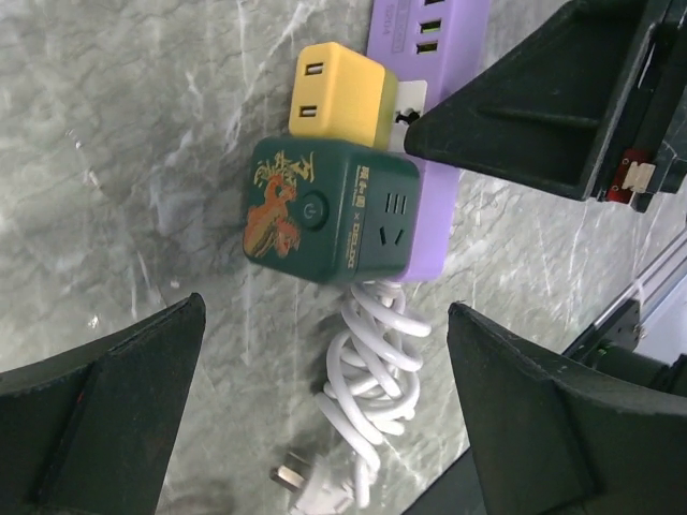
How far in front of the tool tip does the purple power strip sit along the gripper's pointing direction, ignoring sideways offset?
108mm

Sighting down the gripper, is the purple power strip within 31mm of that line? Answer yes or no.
no

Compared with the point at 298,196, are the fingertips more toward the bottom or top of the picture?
bottom

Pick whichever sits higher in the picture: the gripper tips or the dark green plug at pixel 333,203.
the dark green plug at pixel 333,203

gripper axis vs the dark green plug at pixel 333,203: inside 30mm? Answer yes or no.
yes

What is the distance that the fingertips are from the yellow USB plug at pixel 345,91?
95mm

